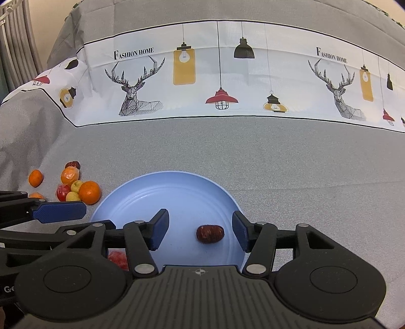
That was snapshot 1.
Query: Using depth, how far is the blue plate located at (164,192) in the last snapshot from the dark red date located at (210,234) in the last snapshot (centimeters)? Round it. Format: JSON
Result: {"answer_cm": 10}
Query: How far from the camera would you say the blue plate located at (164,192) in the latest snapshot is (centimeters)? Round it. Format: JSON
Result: {"answer_cm": 27}
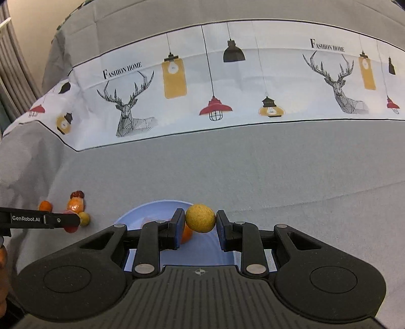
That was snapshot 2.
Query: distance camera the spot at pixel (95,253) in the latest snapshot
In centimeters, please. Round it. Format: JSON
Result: {"answer_cm": 6}
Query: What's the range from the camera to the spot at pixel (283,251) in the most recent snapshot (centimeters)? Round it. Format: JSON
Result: {"answer_cm": 7}
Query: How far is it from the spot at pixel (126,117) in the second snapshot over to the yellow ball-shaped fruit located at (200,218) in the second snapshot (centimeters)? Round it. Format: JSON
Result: {"answer_cm": 46}
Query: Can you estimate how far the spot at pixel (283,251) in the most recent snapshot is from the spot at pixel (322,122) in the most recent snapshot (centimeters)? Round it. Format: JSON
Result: {"answer_cm": 42}
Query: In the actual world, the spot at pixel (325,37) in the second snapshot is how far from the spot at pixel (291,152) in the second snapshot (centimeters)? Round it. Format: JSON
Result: {"answer_cm": 40}
